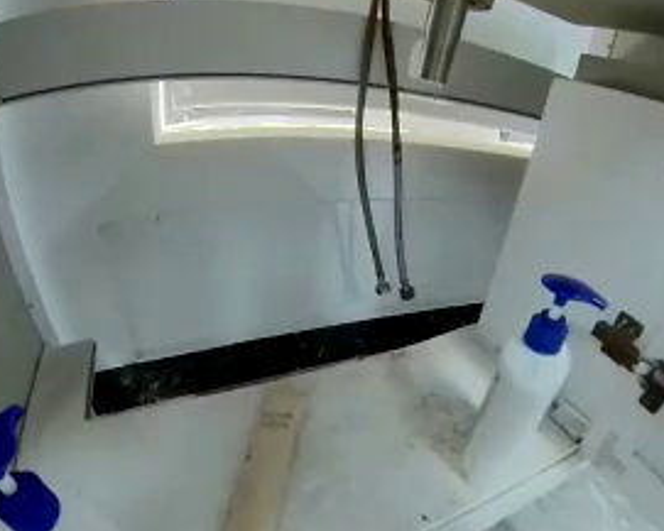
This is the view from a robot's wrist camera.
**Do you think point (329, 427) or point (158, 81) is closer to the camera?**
It looks like point (329, 427) is nearer.

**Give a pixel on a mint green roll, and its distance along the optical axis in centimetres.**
I can't answer that: there isn't a mint green roll in the photo.

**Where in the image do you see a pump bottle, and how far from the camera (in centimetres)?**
(525, 375), 21.9 centimetres

